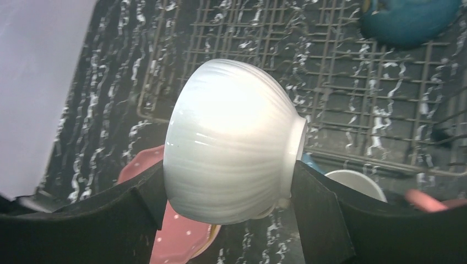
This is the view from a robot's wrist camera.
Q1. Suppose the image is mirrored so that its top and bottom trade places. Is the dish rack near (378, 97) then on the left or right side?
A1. Right

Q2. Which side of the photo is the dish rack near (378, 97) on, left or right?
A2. Right

